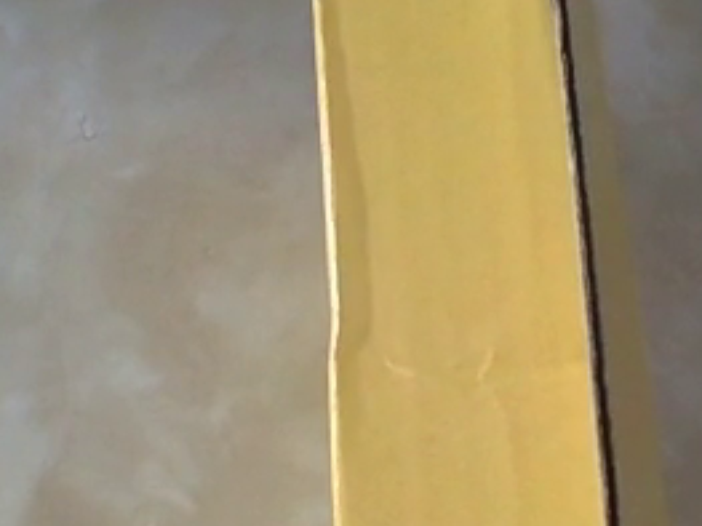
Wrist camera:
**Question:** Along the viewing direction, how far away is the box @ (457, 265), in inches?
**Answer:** About 3.7 in from the camera.

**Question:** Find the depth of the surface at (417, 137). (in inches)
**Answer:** 4.0 in from the camera.

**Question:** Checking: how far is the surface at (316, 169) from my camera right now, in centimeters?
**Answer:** Estimated at 27.3 cm.

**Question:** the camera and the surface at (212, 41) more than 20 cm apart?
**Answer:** yep

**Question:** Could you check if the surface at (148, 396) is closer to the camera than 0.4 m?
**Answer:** yep

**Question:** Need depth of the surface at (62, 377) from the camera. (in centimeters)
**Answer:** About 25.0 cm from the camera.

